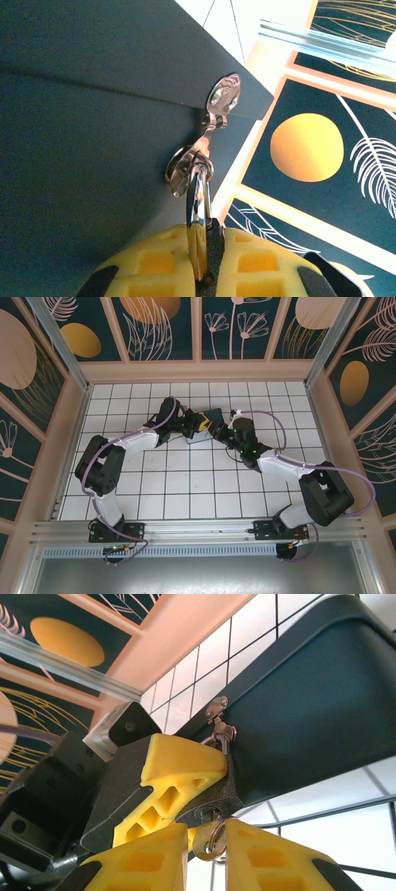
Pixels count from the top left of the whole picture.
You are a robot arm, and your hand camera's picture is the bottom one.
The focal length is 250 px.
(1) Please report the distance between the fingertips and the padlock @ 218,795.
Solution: 17 millimeters
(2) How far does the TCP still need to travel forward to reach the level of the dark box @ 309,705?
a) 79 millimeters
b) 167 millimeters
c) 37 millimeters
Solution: c
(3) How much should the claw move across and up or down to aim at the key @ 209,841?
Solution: right by 3 millimeters, then down by 4 millimeters
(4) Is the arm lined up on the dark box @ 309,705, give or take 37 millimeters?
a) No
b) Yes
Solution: a
